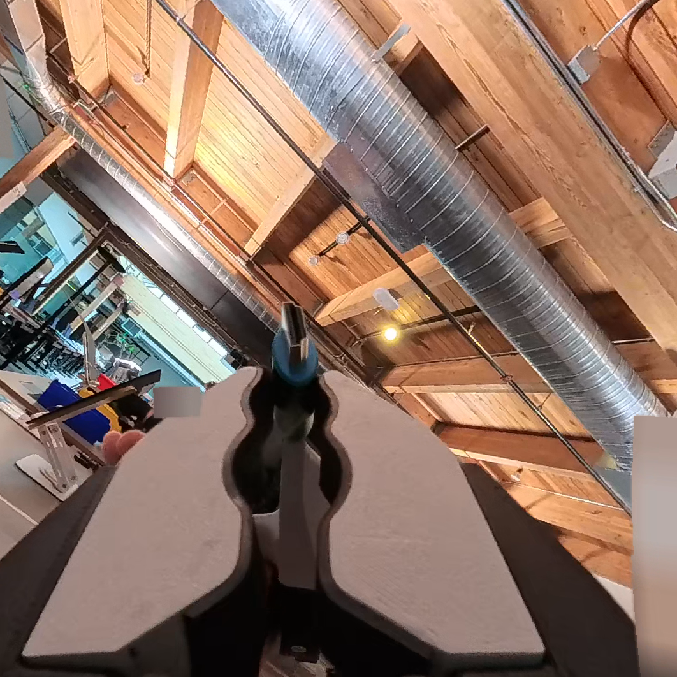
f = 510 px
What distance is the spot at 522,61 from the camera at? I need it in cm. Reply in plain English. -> In camera coordinates, the spot at 522,61 has a depth of 239.9 centimetres.
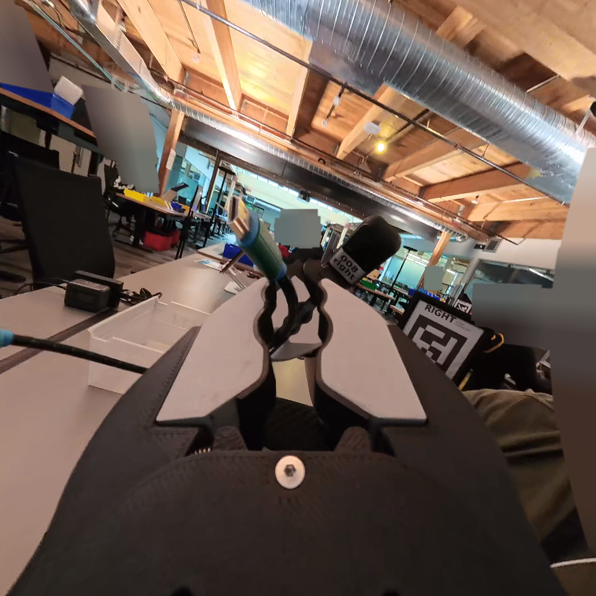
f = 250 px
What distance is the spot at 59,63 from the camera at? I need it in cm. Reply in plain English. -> In camera coordinates, the spot at 59,63 has a depth of 498.6 centimetres.
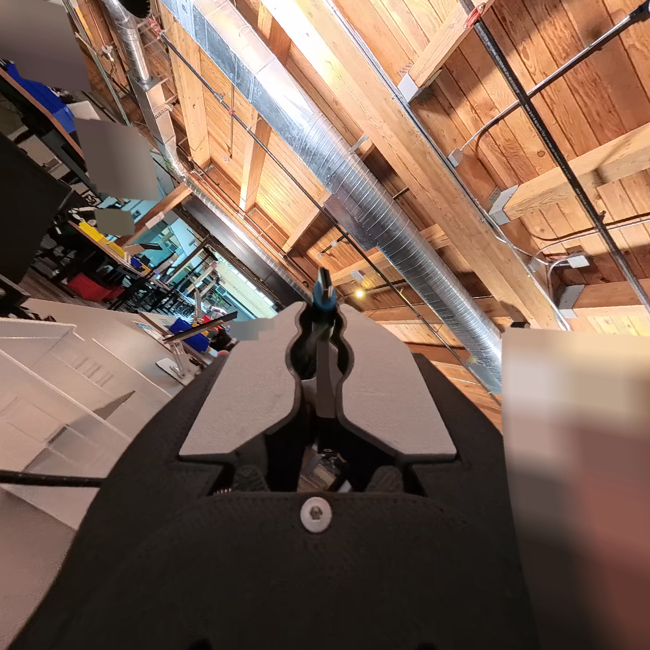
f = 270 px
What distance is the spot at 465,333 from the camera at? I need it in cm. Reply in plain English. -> In camera coordinates, the spot at 465,333 has a depth of 312.6 centimetres.
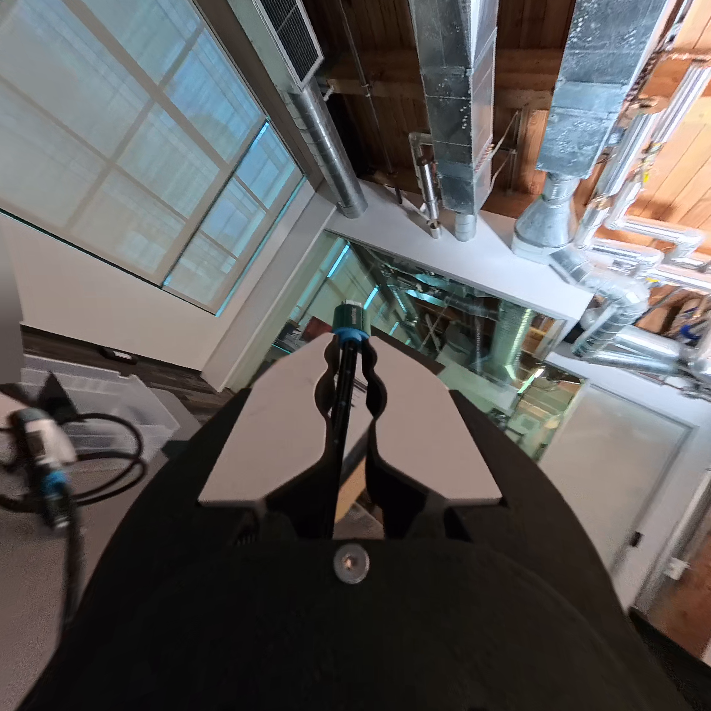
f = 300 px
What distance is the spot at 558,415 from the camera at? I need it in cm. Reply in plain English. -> In camera coordinates, the spot at 558,415 has a depth of 374.0 centimetres.
